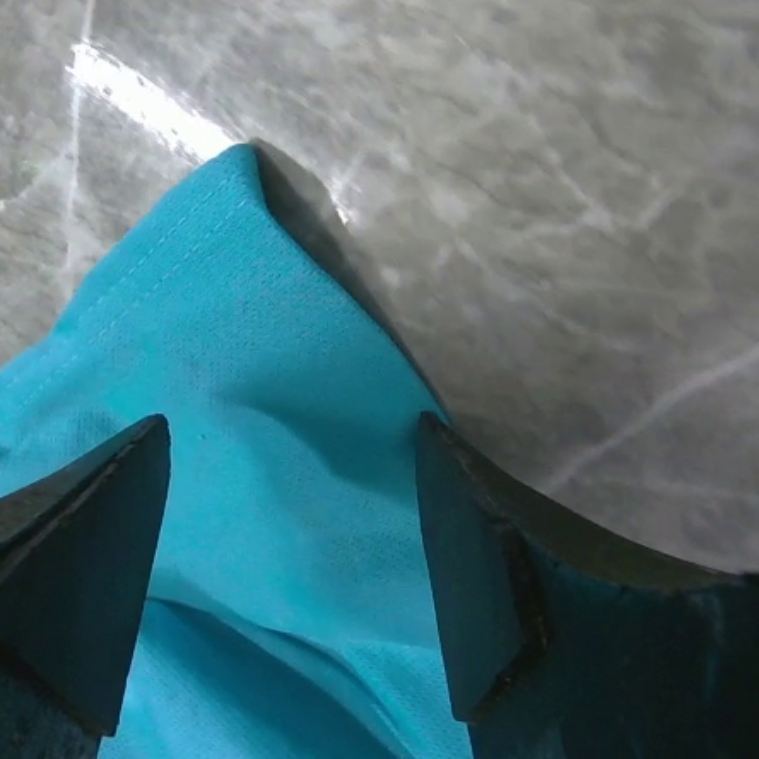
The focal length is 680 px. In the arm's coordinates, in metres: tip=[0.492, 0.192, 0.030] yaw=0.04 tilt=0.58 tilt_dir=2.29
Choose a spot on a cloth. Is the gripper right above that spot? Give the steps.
Cloth: at (288, 640)
Going straight down, the gripper lands at: (299, 416)
Gap right in the image ≈ -0.005 m
Gap up in the image ≈ -0.073 m
Image right, in the arm's axes = (cos(yaw), sin(yaw)) = (cos(0.04), sin(0.04)) = (0.999, 0.040)
Image up, in the arm's axes = (-sin(yaw), cos(yaw)) = (-0.040, 0.999)
Move = gap right × image right + gap up × image up = -0.005 × (0.999, 0.040) + (-0.073) × (-0.040, 0.999) = (-0.002, -0.073) m
Goal = tip + move = (0.492, 0.192) + (-0.002, -0.073) = (0.490, 0.119) m
Distance to move = √((-0.002)² + (-0.073)²) = 0.073 m
Lined up (within 0.02 m)? 0.073 ≥ 0.02, so no
